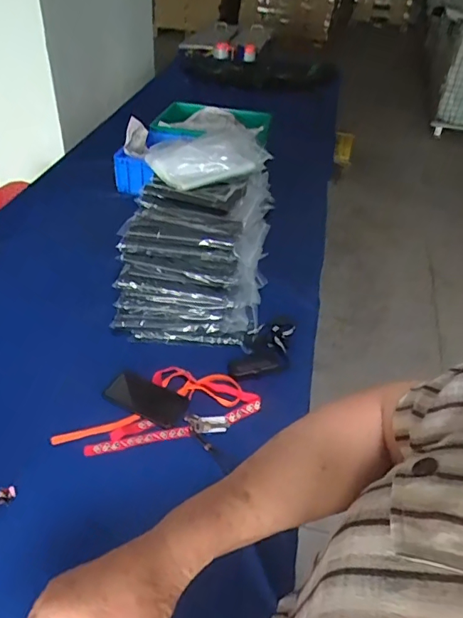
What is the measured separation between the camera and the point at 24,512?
78.8cm

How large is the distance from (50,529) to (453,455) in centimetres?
70.7

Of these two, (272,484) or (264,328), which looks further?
(264,328)

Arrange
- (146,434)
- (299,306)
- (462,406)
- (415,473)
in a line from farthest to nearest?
1. (299,306)
2. (146,434)
3. (462,406)
4. (415,473)

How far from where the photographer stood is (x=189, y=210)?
3.997 feet

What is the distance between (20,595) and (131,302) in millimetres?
603

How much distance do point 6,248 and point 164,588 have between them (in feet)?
3.172

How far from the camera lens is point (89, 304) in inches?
44.79

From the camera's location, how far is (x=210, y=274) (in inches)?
42.73

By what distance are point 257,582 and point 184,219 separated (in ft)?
2.509

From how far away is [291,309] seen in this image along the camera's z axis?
1286mm

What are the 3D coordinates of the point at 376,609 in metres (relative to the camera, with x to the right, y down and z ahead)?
(0.063, 0.131, 0.213)

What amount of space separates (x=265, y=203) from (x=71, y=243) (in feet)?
2.105

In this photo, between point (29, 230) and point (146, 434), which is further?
point (29, 230)

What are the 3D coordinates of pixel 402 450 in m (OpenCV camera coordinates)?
(0.134, 0.110, 0.380)

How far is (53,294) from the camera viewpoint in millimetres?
1139

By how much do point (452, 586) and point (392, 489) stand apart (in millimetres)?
52

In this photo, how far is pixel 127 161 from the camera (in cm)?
167.7

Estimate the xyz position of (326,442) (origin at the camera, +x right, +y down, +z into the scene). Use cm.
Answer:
(7.8, 10.9, 39.7)

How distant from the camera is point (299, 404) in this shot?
105.1cm

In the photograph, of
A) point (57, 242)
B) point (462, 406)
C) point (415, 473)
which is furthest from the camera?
point (57, 242)

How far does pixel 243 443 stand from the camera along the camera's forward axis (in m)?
0.934

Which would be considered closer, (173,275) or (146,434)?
(146,434)
